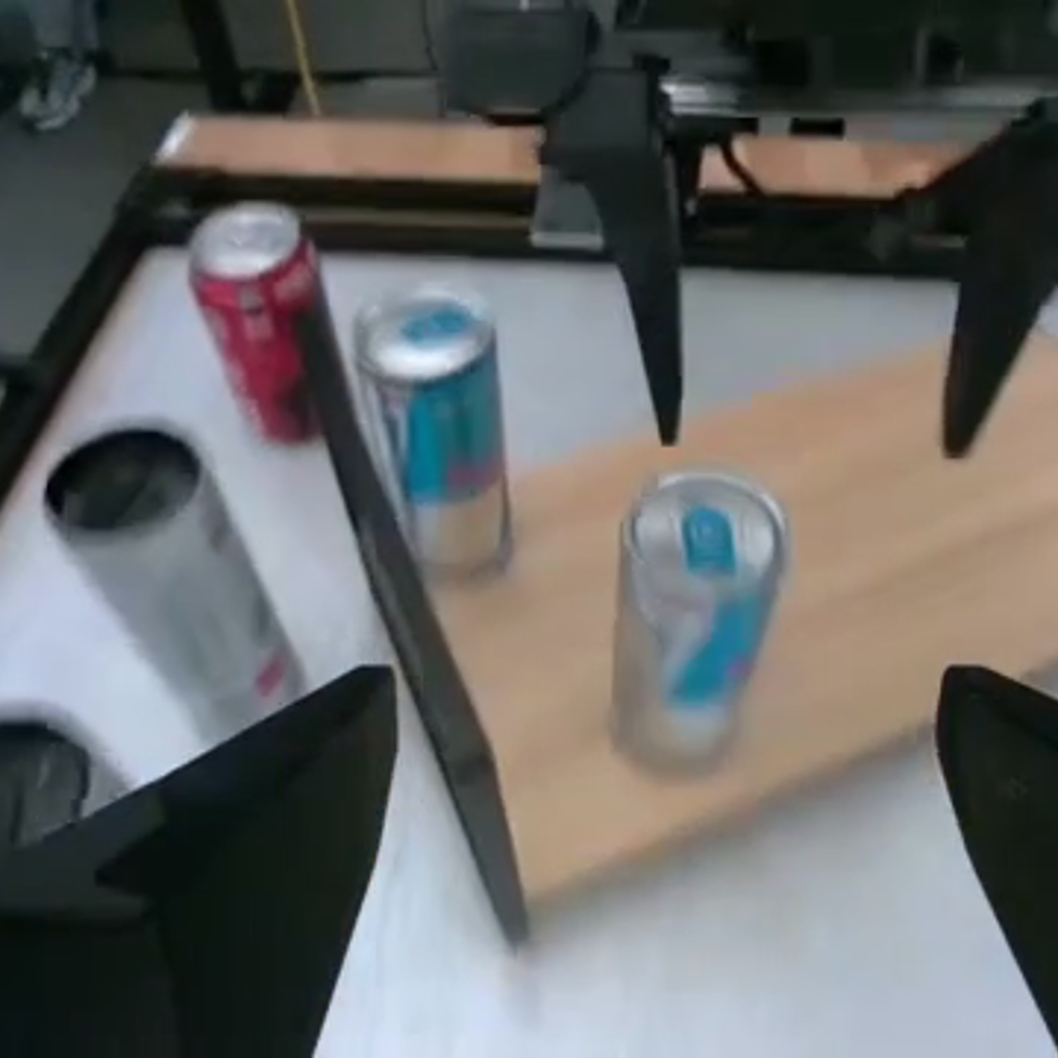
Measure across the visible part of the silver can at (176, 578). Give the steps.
Physical span ≈ 5.0 cm
Endpoints: (119, 612), (238, 542)
Apparent span = √((238 − 119)² + (612 − 542)²) = 138 px
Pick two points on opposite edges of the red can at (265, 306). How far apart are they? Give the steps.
Physical span ≈ 12.8 cm
Endpoints: (232, 206), (308, 435)
Apparent span = √((308 − 232)² + (435 − 206)²) = 241 px
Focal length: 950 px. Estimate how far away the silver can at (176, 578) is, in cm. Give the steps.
Distance = focal length × physical span / apparent span = 950 × 5.0 / 138 = 34.4 cm
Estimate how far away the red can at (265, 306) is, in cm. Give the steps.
Distance = focal length × physical span / apparent span = 950 × 12.8 / 241 = 50.5 cm
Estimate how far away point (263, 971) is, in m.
0.073
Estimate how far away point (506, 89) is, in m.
0.213
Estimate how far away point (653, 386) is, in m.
0.252
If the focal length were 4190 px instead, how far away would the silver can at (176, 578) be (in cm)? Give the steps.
Distance = focal length × physical span / apparent span = 4190 × 5.0 / 138 = 151.8 cm
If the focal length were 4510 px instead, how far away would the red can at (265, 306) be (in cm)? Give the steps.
Distance = focal length × physical span / apparent span = 4510 × 12.8 / 241 = 239.5 cm
